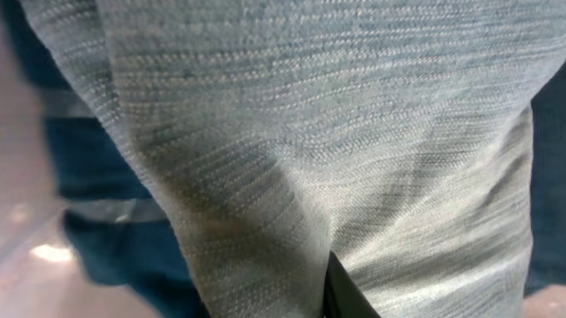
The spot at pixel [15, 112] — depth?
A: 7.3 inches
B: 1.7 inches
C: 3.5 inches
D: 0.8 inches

A

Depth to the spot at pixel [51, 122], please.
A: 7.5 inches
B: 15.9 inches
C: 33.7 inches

A

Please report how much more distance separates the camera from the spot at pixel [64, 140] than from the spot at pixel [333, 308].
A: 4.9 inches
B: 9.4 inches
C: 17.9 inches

A

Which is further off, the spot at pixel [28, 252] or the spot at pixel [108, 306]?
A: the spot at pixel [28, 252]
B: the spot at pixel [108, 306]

B

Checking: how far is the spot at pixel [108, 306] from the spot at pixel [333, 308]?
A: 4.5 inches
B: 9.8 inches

B

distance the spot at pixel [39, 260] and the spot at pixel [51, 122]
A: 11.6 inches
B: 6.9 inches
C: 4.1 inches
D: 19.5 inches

C

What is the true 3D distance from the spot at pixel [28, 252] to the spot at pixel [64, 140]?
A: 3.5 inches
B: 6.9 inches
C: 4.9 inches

A

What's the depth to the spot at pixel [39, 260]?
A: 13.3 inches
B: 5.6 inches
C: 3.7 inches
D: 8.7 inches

D

